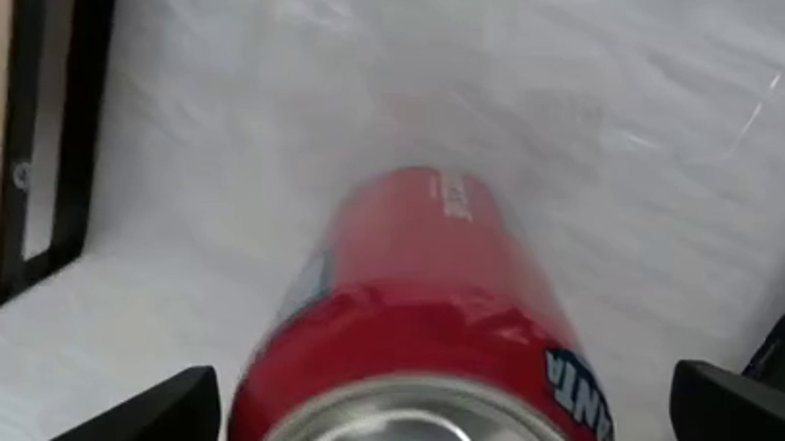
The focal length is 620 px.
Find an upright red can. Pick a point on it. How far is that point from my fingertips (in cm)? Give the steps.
Where the fingertips would meet: pixel (454, 399), depth ≈ 10.9 cm
Upright red can: pixel (424, 411), depth ≈ 8.4 cm
Ahead = object depth - fingertip depth = 8.4 - 10.9 = -2.5 cm
Right of the fingertips ≈ -0.7 cm
Down from the fingertips ≈ -0.3 cm
Total distance = √(ahead² + right² + down²) = √((-2.5)² + (-0.7)² + (-0.3)²) = 2.6 cm
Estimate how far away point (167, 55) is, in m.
0.185
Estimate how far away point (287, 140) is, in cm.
19.1
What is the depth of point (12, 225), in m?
0.164
